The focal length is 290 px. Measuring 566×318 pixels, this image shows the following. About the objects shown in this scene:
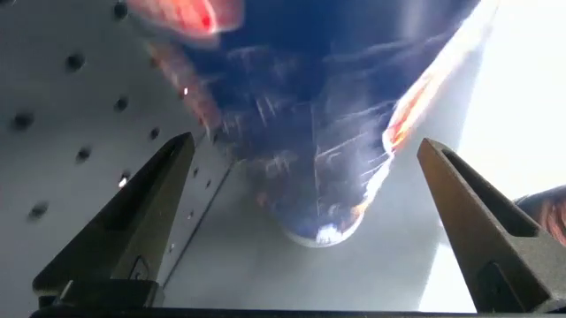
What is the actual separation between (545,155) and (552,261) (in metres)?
0.20

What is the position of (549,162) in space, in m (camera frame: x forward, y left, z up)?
(0.215, -0.200, 0.001)

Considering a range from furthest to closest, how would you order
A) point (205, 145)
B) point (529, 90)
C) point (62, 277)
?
point (529, 90), point (205, 145), point (62, 277)

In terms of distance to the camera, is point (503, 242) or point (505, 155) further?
point (505, 155)

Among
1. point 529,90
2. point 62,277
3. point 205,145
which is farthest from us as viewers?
point 529,90

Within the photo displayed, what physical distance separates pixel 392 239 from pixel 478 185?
0.383 feet

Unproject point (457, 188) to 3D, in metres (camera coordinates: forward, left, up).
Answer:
(0.097, -0.059, -0.008)

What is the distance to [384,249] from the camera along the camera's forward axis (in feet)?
0.65

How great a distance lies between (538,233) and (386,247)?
0.13 metres

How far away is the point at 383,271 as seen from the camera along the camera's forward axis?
0.633 ft

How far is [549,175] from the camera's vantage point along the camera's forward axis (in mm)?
210

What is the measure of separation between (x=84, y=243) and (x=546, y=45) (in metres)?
0.37

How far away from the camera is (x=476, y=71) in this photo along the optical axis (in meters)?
0.26

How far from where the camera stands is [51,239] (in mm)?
117

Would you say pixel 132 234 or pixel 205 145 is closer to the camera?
pixel 132 234

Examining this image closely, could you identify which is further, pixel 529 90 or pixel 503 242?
pixel 529 90

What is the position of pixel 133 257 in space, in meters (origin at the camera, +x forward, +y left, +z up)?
(0.076, 0.039, -0.025)

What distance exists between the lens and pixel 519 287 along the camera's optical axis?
0.07 metres

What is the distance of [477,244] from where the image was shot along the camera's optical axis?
87 millimetres

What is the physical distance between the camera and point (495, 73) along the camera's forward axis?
25.5cm

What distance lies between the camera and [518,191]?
207 millimetres

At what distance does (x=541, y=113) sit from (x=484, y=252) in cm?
22.4

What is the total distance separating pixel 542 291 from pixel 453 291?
0.14 metres
